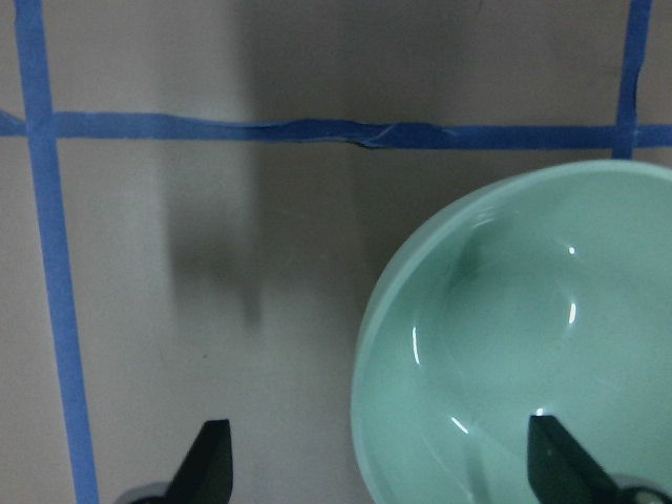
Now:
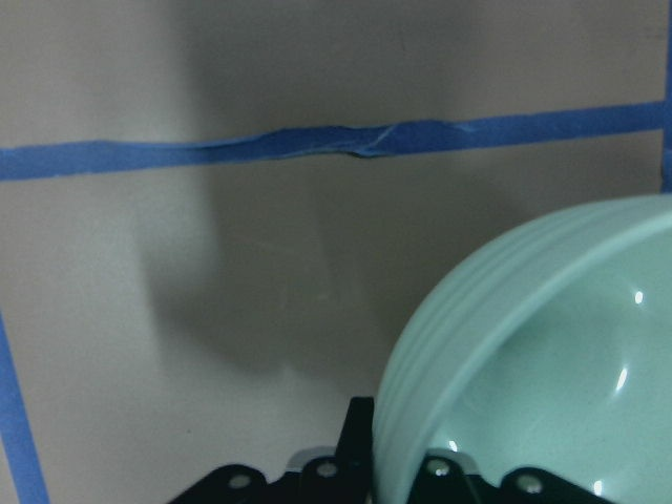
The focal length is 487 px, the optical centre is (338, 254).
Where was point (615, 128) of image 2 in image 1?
[573, 144]
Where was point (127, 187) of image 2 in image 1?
[179, 152]
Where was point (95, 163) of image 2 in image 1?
[156, 131]
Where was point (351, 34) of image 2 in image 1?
[367, 49]
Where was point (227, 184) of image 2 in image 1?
[257, 158]
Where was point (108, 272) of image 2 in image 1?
[156, 219]
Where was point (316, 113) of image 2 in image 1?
[333, 109]
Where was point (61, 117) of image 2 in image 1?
[134, 92]
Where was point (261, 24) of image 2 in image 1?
[298, 35]
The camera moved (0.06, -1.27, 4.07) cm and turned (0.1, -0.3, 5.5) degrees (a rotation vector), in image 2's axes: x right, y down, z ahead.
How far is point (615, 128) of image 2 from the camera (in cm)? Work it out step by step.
Same point in image 1: (573, 144)
Lens distortion: small
Corrected for the turn = (573, 144) rotated by (-0.1, 0.3, -5.5) degrees = (564, 122)
Parallax in x = 564 - 615 = -51 px
Pixels from centre = 564 - 338 = 226 px
Depth = (focal length * move right - pixels from centre * move ahead) / parallax = (487 * 0.06 - 226 * 4.07) / (-51) = (29.22 - 919.82) / (-51) = -890.6 / (-51) = 17.5 cm
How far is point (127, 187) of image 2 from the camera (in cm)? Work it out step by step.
Same point in image 1: (179, 152)
Lens distortion: small
Corrected for the turn = (179, 152) rotated by (-0.1, 0.3, -5.5) degrees = (173, 169)
Parallax in x = 173 - 127 = 46 px
Pixels from centre = 173 - 338 = -165 px
Depth = (focal length * move right - pixels from centre * move ahead) / parallax = (487 * 0.06 - (-165) * 4.07) / 46 = (29.22 - (-671.55)) / 46 = 700.77 / 46 = 15.2 cm
